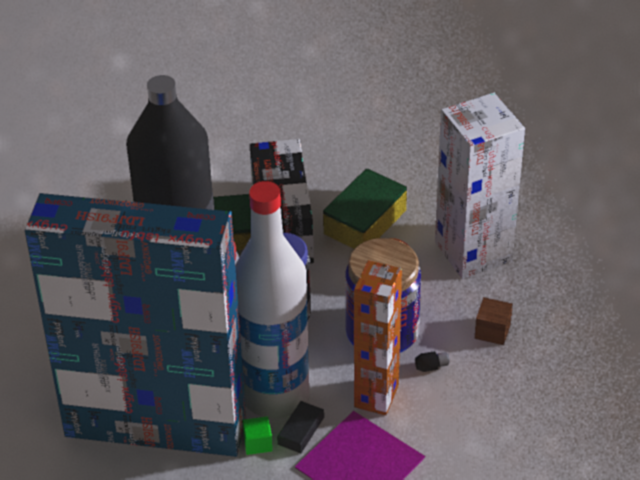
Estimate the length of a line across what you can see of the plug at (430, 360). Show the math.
Actual size ~ 3.8 cm
Opposite edges: (415, 363), (448, 358)
Apparent size = sqrt((448 - 415)**2 + (363 - 358)**2) = 33 px
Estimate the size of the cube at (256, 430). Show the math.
Actual size ~ 3.6 cm
Opposite edges: (255, 418), (259, 452)
Apparent size = sqrt((259 - 255)**2 + (452 - 418)**2) = 34 px
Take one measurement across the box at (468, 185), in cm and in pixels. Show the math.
Actual size ~ 9.6 cm
Opposite edges: (437, 184), (518, 187)
Apparent size = sqrt((518 - 437)**2 + (187 - 184)**2) = 81 px
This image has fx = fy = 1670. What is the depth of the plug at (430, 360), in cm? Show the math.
Depth = focal length * actual size / apparent size = 1670 * 3.8 / 33 = 192.3 cm
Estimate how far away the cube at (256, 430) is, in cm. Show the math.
Depth = focal length * actual size / apparent size = 1670 * 3.6 / 34 = 176.8 cm
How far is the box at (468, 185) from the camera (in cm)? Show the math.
Depth = focal length * actual size / apparent size = 1670 * 9.6 / 81 = 197.9 cm
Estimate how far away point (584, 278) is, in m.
1.956
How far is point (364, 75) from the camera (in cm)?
223.1
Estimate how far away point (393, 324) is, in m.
1.736
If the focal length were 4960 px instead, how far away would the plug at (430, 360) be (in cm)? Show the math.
Depth = focal length * actual size / apparent size = 4960 * 3.8 / 33 = 571.2 cm
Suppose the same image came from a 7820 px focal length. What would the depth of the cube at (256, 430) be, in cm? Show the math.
Depth = focal length * actual size / apparent size = 7820 * 3.6 / 34 = 828.0 cm
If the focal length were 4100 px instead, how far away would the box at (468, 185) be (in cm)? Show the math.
Depth = focal length * actual size / apparent size = 4100 * 9.6 / 81 = 485.9 cm
